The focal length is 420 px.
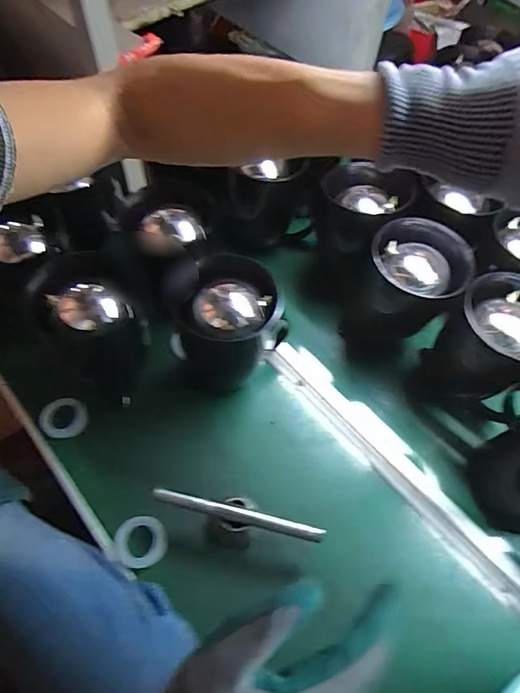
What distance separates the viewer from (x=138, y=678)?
37.1 centimetres

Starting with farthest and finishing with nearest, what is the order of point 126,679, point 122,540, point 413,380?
point 413,380
point 122,540
point 126,679

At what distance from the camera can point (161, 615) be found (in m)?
0.410

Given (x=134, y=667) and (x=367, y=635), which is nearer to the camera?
(x=367, y=635)

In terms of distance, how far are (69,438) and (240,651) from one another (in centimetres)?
43.1

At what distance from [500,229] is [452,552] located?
46.1 centimetres

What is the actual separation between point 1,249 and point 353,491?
576 mm

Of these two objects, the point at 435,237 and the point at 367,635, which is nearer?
the point at 367,635

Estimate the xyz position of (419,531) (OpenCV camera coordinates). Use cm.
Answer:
(21.1, 24.4, 55.5)

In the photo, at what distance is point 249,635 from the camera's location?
9.67 inches

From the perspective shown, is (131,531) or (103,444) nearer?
(131,531)

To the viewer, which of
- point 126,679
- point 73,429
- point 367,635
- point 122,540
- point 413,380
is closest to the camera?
point 367,635

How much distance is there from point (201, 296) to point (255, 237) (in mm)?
314

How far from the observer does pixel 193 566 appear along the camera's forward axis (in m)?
0.513

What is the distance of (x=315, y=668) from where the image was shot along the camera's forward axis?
0.244 m

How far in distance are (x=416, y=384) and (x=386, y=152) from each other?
18.52 inches

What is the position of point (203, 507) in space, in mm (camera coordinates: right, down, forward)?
(-67, 189, 494)

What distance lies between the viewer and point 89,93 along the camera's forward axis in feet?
0.917

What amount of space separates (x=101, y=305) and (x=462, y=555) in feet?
1.818

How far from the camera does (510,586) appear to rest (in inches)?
20.36

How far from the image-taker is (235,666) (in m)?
0.240

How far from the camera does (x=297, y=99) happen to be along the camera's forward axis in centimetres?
25.1

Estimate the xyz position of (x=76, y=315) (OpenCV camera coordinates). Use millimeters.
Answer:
(-221, -37, 508)
